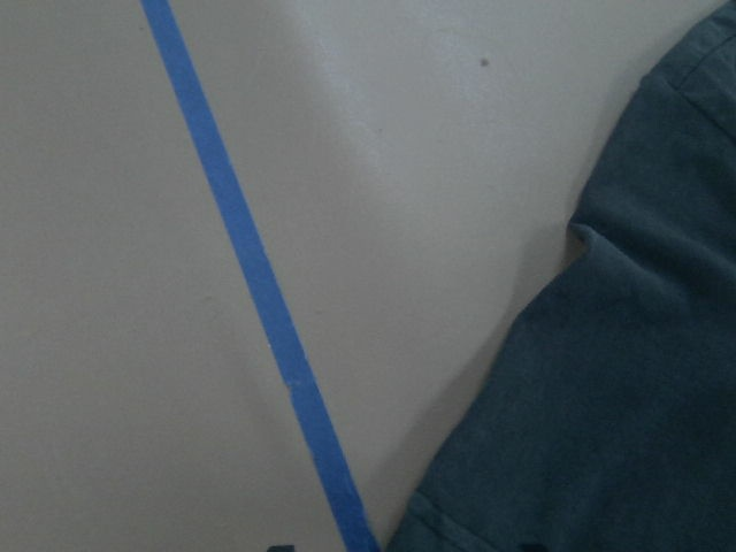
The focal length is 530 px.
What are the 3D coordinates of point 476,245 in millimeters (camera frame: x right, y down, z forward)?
(42, -13, 206)

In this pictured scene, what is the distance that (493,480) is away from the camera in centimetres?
18.2

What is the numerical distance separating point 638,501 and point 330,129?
17.7 cm

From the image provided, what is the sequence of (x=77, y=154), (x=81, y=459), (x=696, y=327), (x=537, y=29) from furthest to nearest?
(x=537, y=29) > (x=696, y=327) > (x=77, y=154) > (x=81, y=459)

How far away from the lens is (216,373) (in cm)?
17.8

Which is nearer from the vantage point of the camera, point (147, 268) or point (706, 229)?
point (147, 268)

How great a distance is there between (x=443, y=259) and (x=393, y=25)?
0.103 m

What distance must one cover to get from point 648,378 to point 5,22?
27.5 cm

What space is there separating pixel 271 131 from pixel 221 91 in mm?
25

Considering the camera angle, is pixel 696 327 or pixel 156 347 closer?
pixel 156 347

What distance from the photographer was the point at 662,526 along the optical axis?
188 mm

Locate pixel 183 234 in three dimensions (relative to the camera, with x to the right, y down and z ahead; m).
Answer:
(-0.065, -0.016, 0.188)

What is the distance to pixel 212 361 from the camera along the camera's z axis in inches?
7.03

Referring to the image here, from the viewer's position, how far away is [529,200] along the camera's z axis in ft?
0.706

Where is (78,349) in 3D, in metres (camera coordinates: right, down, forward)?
(-0.094, 0.023, 0.173)

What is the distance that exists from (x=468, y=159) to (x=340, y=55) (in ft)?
0.218

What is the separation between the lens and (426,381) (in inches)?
7.45

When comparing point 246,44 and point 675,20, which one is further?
point 675,20

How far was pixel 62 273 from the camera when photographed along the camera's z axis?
17.8 cm

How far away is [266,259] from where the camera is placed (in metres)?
0.190

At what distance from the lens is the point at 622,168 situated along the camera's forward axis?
0.736ft

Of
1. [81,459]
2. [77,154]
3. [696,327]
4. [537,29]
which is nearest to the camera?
[81,459]

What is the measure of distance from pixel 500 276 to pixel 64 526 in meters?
0.167
